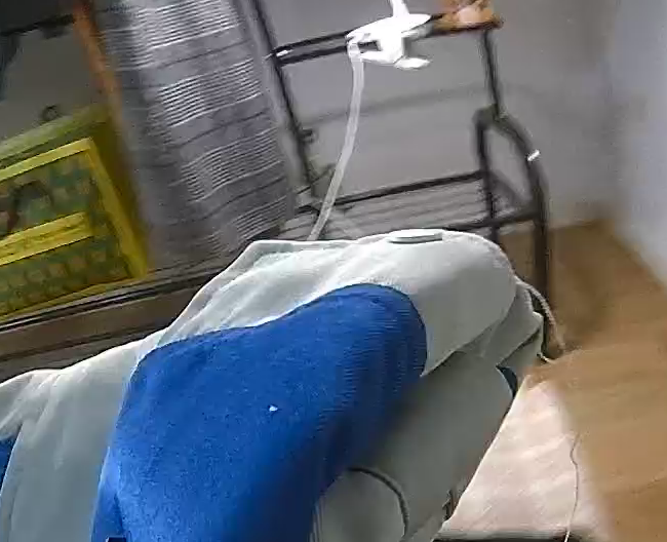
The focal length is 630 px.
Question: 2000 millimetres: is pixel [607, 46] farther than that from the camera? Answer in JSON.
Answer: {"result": false}

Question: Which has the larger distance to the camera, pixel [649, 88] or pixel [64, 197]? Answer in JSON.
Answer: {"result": "pixel [649, 88]"}

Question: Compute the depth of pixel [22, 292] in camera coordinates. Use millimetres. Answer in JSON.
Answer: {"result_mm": 1000}

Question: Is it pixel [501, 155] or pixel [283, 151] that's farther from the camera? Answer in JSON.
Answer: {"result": "pixel [501, 155]"}

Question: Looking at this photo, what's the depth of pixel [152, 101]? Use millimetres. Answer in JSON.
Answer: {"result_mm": 745}

